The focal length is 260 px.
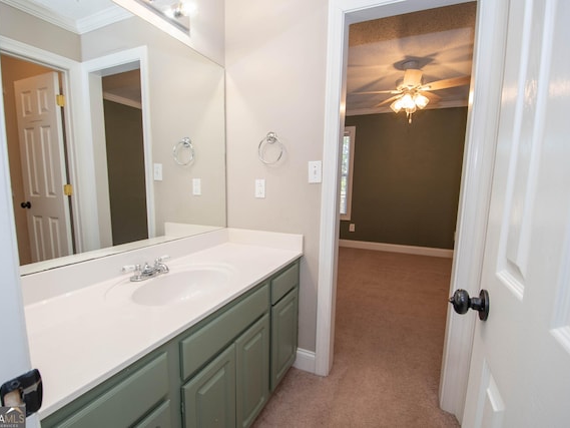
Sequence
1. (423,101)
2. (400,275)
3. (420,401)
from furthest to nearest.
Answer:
(400,275)
(423,101)
(420,401)

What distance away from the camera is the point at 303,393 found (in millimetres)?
1595

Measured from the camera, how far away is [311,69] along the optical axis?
158 centimetres

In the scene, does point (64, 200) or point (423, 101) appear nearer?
point (64, 200)

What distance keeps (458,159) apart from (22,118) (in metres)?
4.86

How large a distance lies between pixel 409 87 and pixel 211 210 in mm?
2436

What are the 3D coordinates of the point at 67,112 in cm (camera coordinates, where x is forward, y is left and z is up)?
(108, 90, 42)

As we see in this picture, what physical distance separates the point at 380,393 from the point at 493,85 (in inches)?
68.7

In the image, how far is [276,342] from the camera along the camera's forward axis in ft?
4.81

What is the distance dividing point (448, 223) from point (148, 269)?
14.9 feet

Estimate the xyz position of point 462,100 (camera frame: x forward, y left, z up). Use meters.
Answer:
(4.00, -2.67, 1.71)

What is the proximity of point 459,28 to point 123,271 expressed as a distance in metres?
3.00

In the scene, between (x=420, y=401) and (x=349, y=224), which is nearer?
(x=420, y=401)

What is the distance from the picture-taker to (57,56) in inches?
40.7

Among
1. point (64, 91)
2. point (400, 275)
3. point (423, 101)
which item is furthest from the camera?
point (400, 275)

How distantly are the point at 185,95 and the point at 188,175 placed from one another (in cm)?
50

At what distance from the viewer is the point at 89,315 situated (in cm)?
87

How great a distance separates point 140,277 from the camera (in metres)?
1.21

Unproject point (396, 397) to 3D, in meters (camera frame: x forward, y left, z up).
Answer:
(1.60, -0.67, -1.11)

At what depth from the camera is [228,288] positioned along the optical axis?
111 cm

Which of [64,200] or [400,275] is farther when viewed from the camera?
[400,275]

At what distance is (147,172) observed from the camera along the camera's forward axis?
4.77 feet

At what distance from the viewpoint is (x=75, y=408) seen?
0.57m
